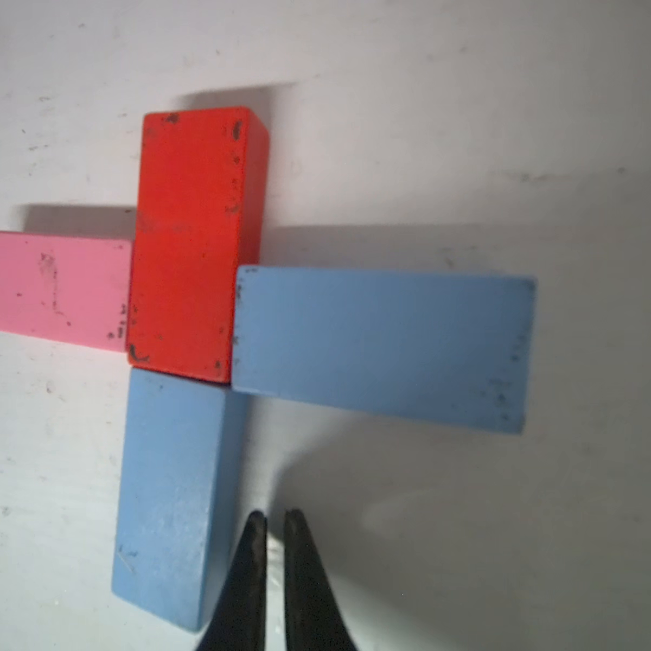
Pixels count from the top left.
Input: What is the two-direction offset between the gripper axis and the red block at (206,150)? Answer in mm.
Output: Go 17mm to the left and 83mm up.
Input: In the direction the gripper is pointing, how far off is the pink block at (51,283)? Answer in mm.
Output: Estimated 34mm.
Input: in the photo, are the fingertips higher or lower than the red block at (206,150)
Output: The fingertips are lower in the photo.
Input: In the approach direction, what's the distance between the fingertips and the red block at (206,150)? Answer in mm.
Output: About 31mm along the axis.
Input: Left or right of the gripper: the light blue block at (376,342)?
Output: The light blue block at (376,342)? right.
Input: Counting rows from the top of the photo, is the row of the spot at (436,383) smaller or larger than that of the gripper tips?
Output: The row number is smaller for the spot at (436,383).
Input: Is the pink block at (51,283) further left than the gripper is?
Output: Yes
